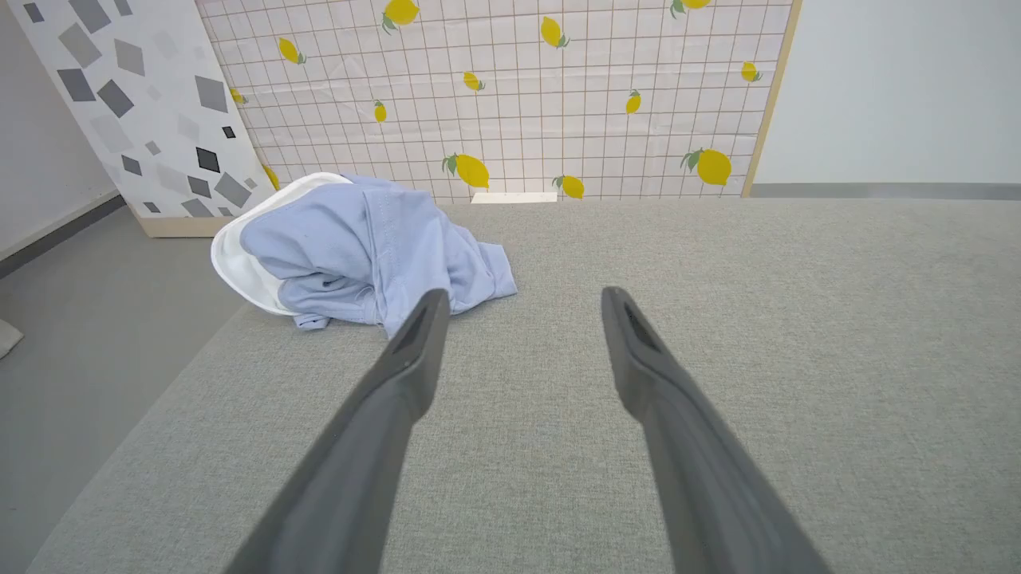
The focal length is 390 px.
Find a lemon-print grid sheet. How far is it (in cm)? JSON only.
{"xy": [579, 98], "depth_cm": 86.4}
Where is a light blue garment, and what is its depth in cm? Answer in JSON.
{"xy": [360, 244], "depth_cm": 31.8}
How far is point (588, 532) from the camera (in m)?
0.195
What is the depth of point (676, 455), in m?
0.065
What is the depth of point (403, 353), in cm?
8.3
